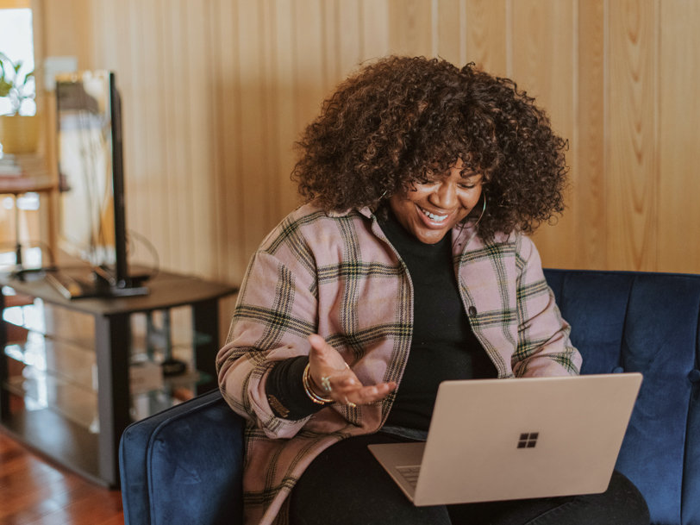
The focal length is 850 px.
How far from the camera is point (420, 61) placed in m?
1.59

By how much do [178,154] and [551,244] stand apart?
1.42 meters

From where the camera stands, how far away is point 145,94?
120 inches

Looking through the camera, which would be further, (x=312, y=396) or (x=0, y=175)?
(x=0, y=175)

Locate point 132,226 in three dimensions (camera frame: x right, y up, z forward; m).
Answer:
(-0.82, 0.14, 3.22)

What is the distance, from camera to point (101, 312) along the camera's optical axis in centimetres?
247

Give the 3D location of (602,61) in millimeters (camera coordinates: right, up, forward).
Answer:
(581, 463, 1959)

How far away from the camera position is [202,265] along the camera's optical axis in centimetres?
296

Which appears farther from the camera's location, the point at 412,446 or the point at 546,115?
the point at 546,115

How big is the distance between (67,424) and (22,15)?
4071mm

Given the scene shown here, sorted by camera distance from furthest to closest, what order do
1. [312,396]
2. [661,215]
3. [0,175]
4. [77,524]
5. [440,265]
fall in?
1. [0,175]
2. [77,524]
3. [661,215]
4. [440,265]
5. [312,396]

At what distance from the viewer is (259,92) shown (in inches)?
104

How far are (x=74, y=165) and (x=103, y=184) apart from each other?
0.86 ft

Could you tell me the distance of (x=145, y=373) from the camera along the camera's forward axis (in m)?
2.88

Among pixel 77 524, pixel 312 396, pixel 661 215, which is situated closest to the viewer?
pixel 312 396

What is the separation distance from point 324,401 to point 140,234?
2.02 m

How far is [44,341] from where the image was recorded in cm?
344

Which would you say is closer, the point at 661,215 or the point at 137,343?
the point at 661,215

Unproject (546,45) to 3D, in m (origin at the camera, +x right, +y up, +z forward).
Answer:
(0.47, 0.52, 2.03)

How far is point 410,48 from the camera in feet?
7.37

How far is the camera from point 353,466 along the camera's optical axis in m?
1.39

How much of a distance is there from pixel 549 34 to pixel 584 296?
681 mm

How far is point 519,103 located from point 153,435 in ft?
2.88
